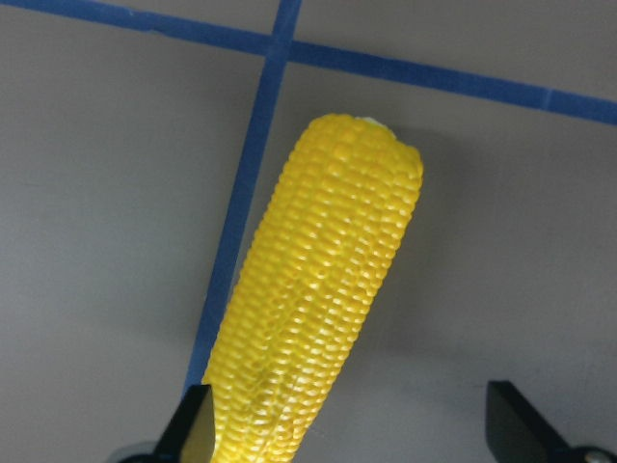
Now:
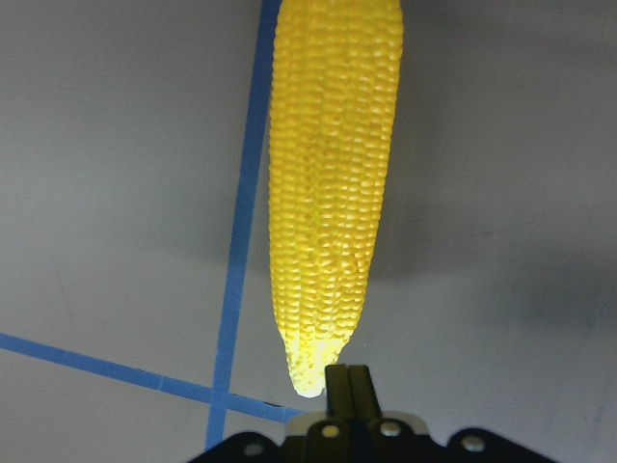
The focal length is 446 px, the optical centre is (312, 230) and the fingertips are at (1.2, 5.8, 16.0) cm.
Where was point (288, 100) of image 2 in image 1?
[278, 233]
